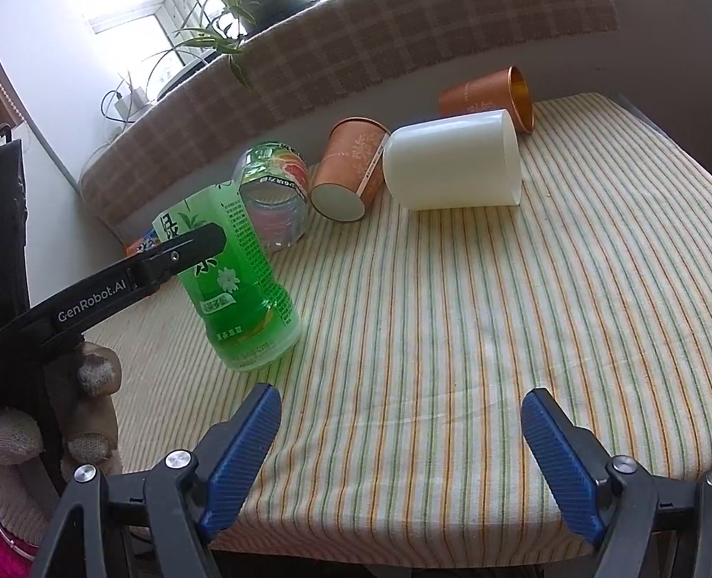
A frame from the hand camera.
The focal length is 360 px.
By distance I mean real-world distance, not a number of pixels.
**Question:** Distance between the point at (459, 364) and the point at (485, 219) please
A rough figure will do.
**Answer:** The distance is about 12 centimeters.

**Question:** From this vantage point, how far off is the point at (485, 219)? A rough figure will do.
**Answer:** 26 centimeters.

**Question:** What distance is the point at (647, 41) from the camera at? A rough figure will do.
**Answer:** Maybe 28 centimeters.

**Question:** distance from camera to the point at (576, 352)? A rough figure will do.
**Answer:** The camera is 16 centimeters from the point at (576, 352).

**Question:** Is the point at (559, 243) or the point at (426, 269) the nearer one?
**Answer:** The nearer one is the point at (559, 243).

**Question:** how far is it the point at (647, 41) to the point at (559, 243)
A rough figure will do.
**Answer:** About 42 centimeters apart.

